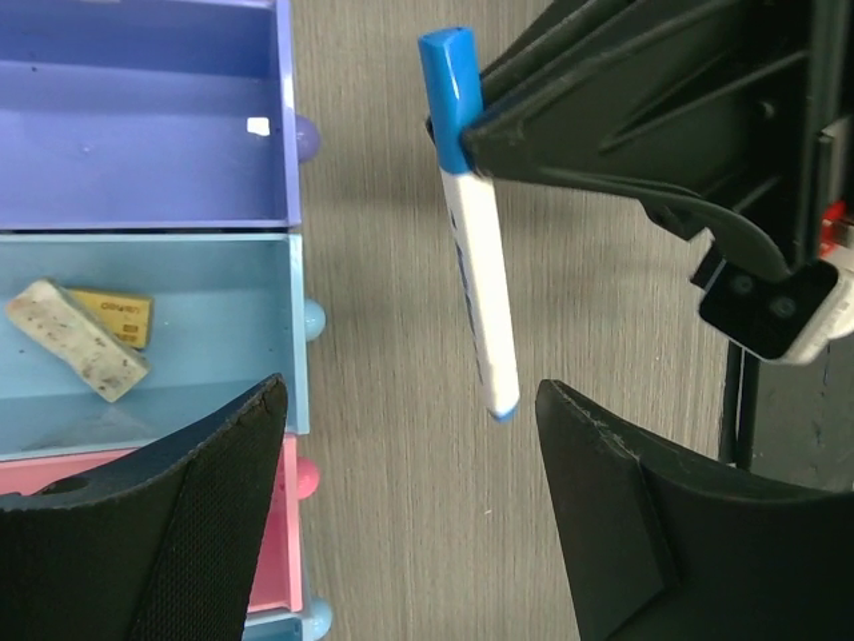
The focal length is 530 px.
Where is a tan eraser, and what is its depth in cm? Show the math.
Pixel: (46, 313)
Endpoints: (61, 358), (95, 316)
Size in pixels = √((95 - 61)² + (358 - 316)²) = 54 px
Actual size ≈ 2.1 cm
Distance = focal length · actual size / size in pixels = 530 · 2.1 / 54 = 20.6 cm
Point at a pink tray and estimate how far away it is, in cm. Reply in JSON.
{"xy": [276, 588], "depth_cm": 21.1}
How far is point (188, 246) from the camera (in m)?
0.24
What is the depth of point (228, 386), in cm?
25.0
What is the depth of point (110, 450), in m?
0.18
